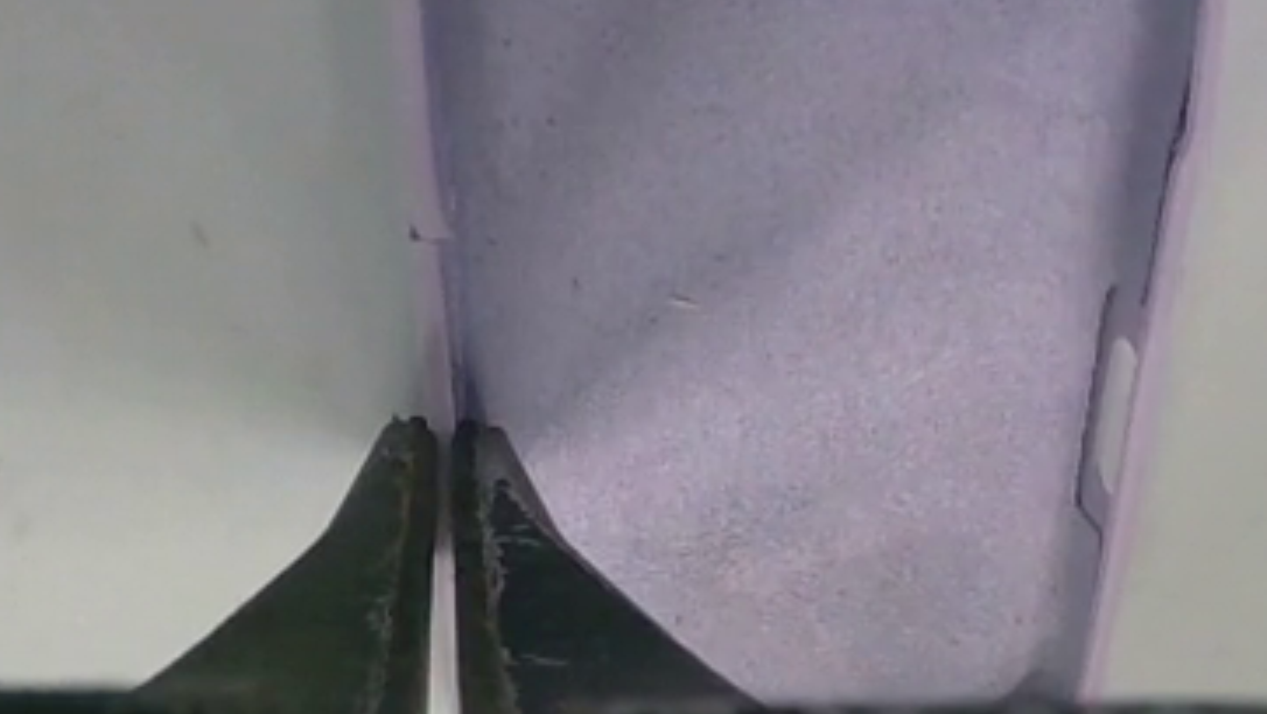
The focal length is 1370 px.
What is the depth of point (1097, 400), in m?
0.15
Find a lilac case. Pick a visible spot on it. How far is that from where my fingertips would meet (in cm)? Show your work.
Where the fingertips would meet: at (440, 447), depth ≈ 14.9 cm
Lilac case: at (806, 162), depth ≈ 13.9 cm
Ahead = object depth − fingertip depth = 13.9 − 14.9 = -1.0 cm
Right of the fingertips ≈ 3.7 cm
Down from the fingertips ≈ -3.0 cm
Straight-line distance = √(ahead² + right² + down²) = √((-1.0)² + 3.7² + (-3.0)²) = 4.9 cm
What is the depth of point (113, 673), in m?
0.17
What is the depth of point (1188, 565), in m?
0.17
